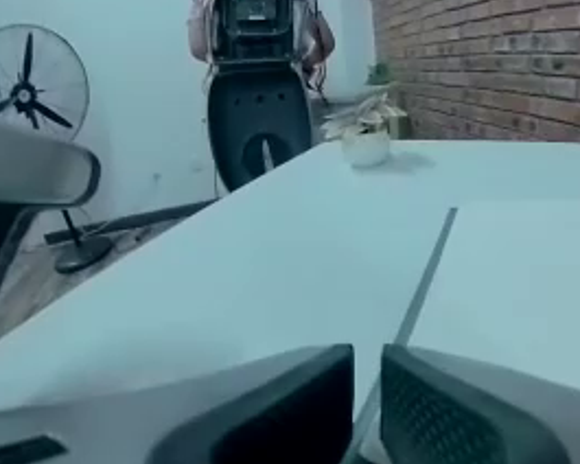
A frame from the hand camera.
Prompt: Where along the depth axis is the surface at (443, 272), counting from the camera? (Unit: millimeters)
Response: Its depth is about 190 mm.

Prompt: How far would I have to move to get from the surface at (511, 283) to the surface at (106, 79) in a straight line? (Unit: millimeters)
Response: roughly 2516 mm

Prompt: Range to the surface at (167, 141)? (Unit: millimeters)
Response: Close to 2223 mm.

Prompt: Tell me the distance from the viewpoint to the surface at (128, 200). (Unit: millimeters)
Response: It's about 2392 mm away.

Prompt: need distance the surface at (167, 141) to the surface at (128, 200)
(Unit: millimeters)
Response: Estimated: 543 mm.

Prompt: What's the length of the vector from the surface at (432, 154) to the surface at (443, 272)? (Unit: millimeters)
Response: I get 260 mm.

Prompt: Is the surface at (193, 274) nearer the camera than the surface at (511, 283), or is it the reverse?
Response: the surface at (511, 283)

Prompt: the depth at the surface at (432, 154)? (Unit: millimeters)
Response: Roughly 396 mm.

